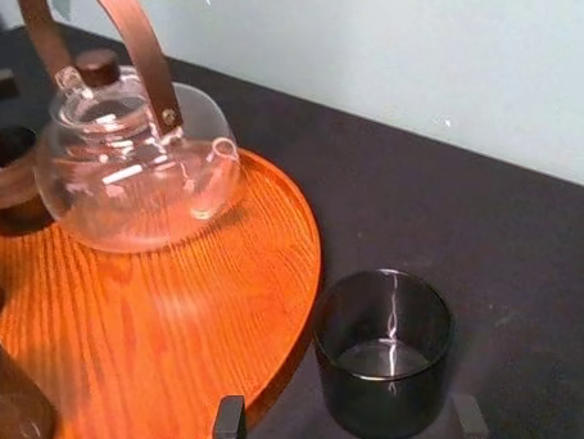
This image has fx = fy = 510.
> Along the viewing direction, how far away is the point at (340, 19)?
0.448 metres
> Along the viewing direction, how far away is the point at (36, 102)?
0.611 metres
> Along the viewing direction, how far away is the point at (86, 351)?
0.311 metres
> Along the viewing direction, how far away is the point at (68, 312)?
0.338 metres
> Along the viewing direction, how far away is the point at (430, 175)?
0.398 metres
> Along the viewing direction, how far away is the point at (116, 345)?
0.310 metres
